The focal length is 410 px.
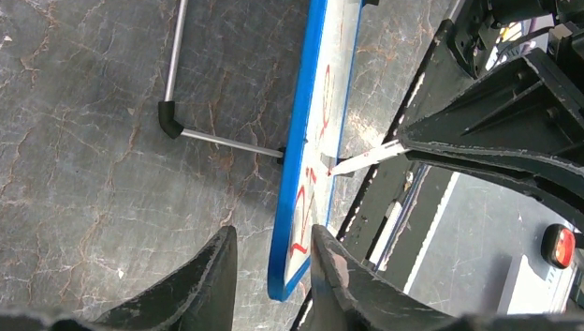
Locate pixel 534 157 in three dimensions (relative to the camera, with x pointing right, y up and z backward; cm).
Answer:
(12.0, 0.4, -20.3)

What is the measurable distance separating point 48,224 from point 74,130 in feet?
0.188

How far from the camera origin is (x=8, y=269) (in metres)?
0.219

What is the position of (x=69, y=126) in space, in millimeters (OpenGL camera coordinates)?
(-132, 23, -235)

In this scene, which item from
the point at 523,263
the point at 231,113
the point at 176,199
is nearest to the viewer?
the point at 176,199

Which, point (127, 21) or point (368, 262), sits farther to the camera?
point (368, 262)

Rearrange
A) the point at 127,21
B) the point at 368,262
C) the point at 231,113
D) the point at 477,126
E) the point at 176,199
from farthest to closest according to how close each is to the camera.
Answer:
the point at 368,262 > the point at 231,113 > the point at 176,199 > the point at 127,21 > the point at 477,126

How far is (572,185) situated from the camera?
0.650 feet

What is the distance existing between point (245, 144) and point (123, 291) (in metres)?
0.134

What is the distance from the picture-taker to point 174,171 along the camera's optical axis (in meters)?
0.277

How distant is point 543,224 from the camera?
0.653m

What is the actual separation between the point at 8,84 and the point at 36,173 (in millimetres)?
51

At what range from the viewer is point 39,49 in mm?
225

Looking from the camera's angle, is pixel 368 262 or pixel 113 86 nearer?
pixel 113 86

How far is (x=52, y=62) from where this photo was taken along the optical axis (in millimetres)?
229

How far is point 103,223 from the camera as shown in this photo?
25.0cm

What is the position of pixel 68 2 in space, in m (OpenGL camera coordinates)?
(-0.129, 0.094, -0.232)

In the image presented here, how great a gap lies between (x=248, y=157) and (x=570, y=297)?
2.441 feet

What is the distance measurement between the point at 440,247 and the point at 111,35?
1.336 feet

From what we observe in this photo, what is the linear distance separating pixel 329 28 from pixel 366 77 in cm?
24.4

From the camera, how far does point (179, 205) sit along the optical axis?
280 mm

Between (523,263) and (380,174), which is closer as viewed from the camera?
(380,174)

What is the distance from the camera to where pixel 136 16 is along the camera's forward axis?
0.839 feet
